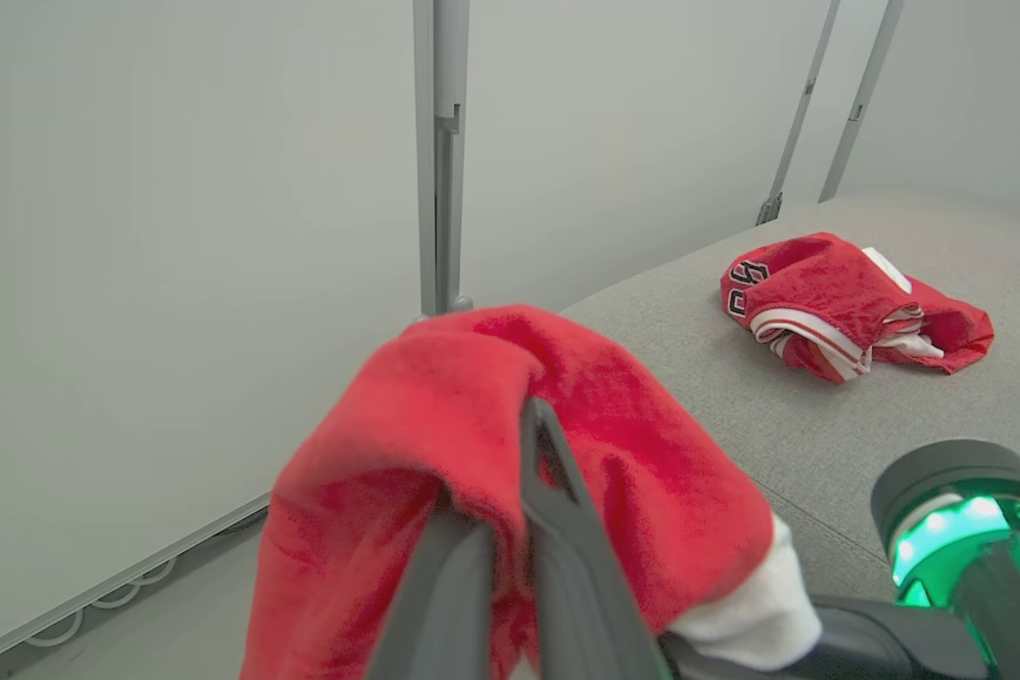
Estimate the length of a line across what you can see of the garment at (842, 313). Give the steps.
True size ≈ 19.0 cm
Edge pixels: (742, 256), (935, 367)
Apparent size = √((935 - 742)² + (367 - 256)²) = 223 px
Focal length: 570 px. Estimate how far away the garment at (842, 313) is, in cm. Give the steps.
Distance = focal length × true size / apparent size = 570 × 19.0 / 223 = 48.6 cm
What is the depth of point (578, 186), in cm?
90.1
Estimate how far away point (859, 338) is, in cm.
41.6
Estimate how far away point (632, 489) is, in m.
0.10
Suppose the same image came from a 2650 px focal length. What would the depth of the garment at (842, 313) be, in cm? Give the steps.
Distance = focal length × true size / apparent size = 2650 × 19.0 / 223 = 225.8 cm
